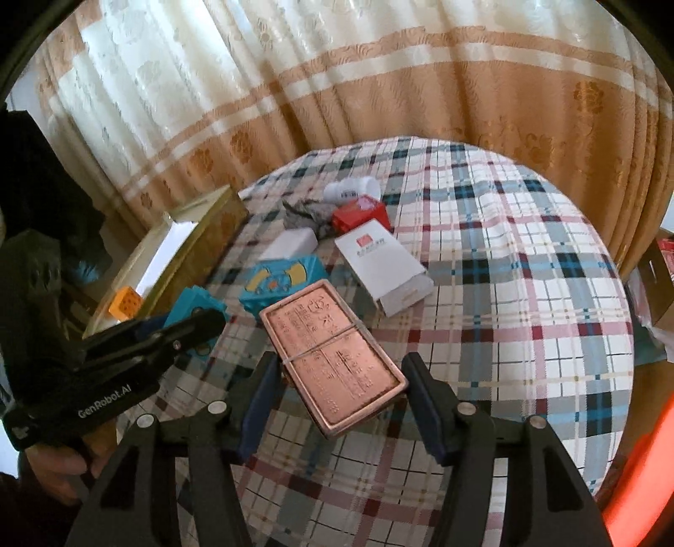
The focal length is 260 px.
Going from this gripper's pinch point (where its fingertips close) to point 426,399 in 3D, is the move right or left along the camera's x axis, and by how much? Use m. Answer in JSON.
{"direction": "right", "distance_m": 0.030}

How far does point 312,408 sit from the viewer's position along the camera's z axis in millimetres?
98

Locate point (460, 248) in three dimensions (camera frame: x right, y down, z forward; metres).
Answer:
(0.097, -0.033, 0.191)

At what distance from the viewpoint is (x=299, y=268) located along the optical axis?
194mm

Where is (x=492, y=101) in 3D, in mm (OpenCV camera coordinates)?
(250, -310, 284)

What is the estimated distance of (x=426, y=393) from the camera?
0.086 meters

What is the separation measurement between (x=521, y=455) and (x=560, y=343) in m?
0.098

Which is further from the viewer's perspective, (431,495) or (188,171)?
(188,171)

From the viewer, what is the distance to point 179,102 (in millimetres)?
450

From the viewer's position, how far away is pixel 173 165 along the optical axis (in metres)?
0.611

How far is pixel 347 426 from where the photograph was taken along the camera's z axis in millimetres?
94

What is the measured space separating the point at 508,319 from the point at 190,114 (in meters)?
0.790

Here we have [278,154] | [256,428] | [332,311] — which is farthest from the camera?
[278,154]

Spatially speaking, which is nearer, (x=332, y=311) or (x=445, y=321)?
(x=332, y=311)

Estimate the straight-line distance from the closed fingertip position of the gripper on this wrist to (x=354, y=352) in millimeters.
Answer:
20

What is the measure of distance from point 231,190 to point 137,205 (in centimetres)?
82.1

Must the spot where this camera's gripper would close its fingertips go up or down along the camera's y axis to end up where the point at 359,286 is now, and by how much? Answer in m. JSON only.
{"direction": "up", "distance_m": 0.039}

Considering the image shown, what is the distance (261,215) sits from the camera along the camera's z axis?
347 mm

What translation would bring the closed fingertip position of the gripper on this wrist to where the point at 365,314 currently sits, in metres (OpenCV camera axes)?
(0.017, -0.019, 0.057)

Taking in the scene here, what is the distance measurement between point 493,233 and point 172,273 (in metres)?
0.309

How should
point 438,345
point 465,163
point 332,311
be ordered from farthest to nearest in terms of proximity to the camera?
point 465,163 > point 438,345 > point 332,311

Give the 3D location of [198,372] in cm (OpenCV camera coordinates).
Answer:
(-12.9, 7.5, 20.1)

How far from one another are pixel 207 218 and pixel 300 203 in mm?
123

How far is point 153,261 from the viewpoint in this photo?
14.45 inches

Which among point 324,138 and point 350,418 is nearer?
point 350,418

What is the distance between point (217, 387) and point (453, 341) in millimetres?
180

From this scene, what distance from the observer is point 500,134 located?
330 millimetres
